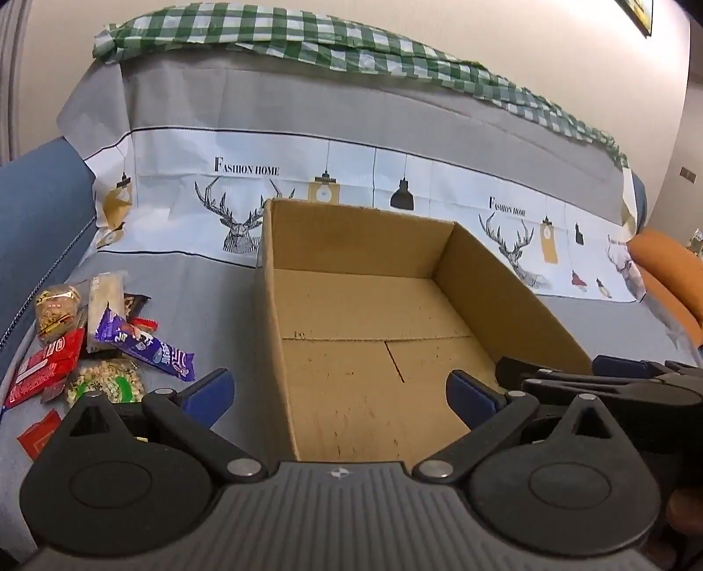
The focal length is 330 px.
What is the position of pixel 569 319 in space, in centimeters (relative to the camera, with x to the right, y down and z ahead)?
(49.8, 5.5, 58.6)

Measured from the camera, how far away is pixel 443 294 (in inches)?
18.99

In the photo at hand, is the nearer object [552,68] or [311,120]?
[311,120]

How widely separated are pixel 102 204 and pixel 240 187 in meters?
0.266

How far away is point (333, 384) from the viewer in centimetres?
31.1

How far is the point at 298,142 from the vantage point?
1.880 feet

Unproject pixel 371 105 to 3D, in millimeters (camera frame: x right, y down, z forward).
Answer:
(62, -380, 578)

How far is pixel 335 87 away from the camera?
54.6 centimetres

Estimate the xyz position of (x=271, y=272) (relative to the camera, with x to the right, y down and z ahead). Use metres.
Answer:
(-0.055, -0.017, 0.254)

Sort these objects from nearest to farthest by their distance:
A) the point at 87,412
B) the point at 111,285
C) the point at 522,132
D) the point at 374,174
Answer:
the point at 87,412 → the point at 111,285 → the point at 374,174 → the point at 522,132

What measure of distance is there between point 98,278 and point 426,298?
1.447ft

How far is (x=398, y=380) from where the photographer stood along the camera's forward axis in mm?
330

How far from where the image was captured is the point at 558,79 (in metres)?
0.697

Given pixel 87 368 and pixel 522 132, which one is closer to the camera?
pixel 87 368

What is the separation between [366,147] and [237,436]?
0.561 meters

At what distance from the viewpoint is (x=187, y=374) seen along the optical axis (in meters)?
0.297

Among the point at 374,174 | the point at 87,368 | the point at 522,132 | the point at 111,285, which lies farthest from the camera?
the point at 522,132

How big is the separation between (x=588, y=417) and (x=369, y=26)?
0.795 meters

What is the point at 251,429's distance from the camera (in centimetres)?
27.3

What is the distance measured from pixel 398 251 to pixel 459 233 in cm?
9.5

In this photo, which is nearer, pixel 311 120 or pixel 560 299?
pixel 311 120

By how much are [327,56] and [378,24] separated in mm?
234

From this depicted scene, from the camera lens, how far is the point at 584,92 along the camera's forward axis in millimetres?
728
